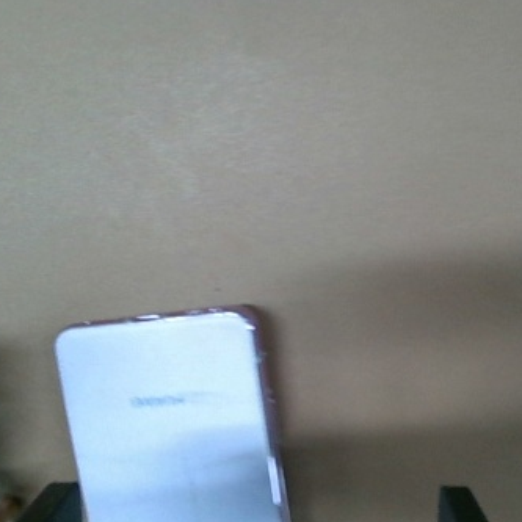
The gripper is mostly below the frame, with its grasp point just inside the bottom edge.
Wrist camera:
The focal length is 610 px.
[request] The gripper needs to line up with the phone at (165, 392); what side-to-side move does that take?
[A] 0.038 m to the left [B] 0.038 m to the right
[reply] A
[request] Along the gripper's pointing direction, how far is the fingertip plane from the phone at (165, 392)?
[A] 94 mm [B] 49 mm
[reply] B
